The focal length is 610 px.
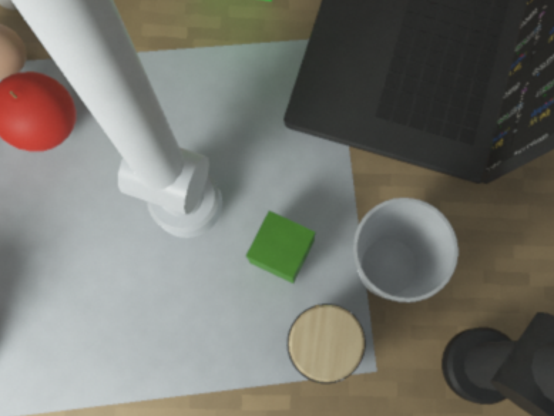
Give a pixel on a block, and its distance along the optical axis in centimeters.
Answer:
(281, 247), 58.6 centimeters

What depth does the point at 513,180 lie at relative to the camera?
2.111 ft

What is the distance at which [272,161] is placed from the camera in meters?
0.660

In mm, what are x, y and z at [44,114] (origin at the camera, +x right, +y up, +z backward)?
(-220, 88, -613)

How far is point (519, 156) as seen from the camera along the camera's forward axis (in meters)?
0.553

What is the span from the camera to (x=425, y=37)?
0.673m

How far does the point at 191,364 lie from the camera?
613 millimetres

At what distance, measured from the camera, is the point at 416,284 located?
594mm

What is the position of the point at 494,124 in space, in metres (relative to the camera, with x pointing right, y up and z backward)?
(0.239, 0.091, -0.646)

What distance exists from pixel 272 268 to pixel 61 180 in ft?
0.820

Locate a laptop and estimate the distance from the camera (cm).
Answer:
(470,29), 67.3 cm

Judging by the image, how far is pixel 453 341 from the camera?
1.910 feet

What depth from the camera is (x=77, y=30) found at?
0.304 m
